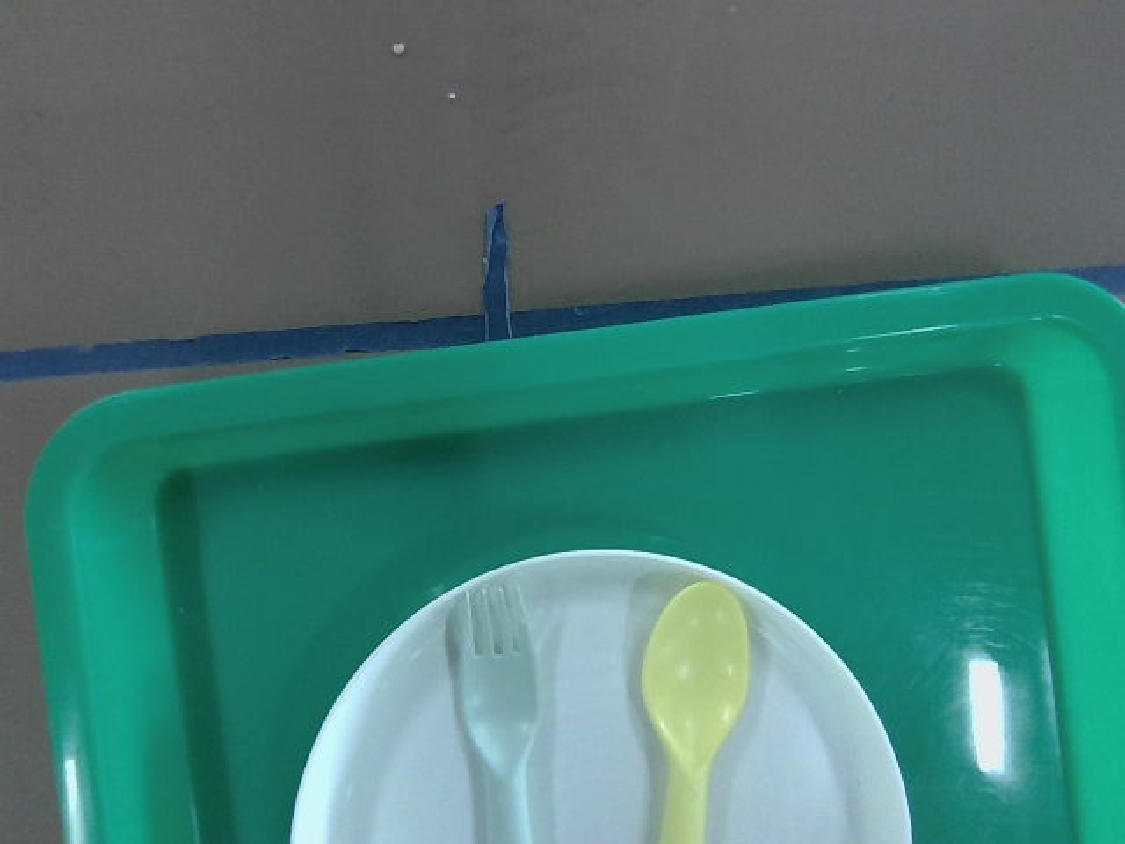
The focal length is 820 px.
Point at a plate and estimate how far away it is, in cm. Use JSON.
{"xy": [805, 769], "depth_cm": 25.8}
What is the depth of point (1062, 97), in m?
0.27
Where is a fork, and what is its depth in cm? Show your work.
Pixel: (498, 690)
Opposite edges: (460, 718), (537, 711)
Apparent span = √((537 − 460)² + (718 − 711)²) = 77 px
True span ≈ 2.4 cm
Depth = focal length × true span ÷ apparent span = 820 × 2.4 ÷ 77 = 25.6 cm
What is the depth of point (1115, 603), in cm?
24.9
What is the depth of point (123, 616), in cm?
24.4
